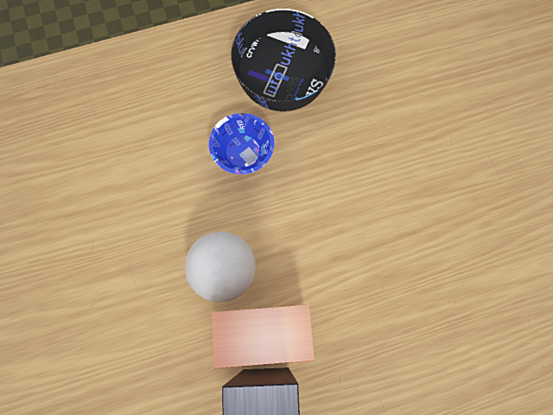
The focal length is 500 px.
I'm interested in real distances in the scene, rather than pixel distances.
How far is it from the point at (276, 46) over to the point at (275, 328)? about 32.4 centimeters
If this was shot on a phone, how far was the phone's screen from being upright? about 75°
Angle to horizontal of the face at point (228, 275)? about 30°
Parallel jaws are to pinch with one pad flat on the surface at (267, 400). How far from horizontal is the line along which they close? about 90°
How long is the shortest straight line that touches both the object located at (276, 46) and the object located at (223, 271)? about 14.7 centimeters
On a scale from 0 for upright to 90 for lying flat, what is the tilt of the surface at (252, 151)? about 90°
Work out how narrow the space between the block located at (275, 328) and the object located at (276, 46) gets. about 21.1 centimeters
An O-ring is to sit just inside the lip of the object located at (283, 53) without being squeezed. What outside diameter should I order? about 11.0 centimeters
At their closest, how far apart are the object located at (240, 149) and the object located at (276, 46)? about 1.8 centimeters
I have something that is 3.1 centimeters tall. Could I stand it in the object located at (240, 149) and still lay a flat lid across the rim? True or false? false
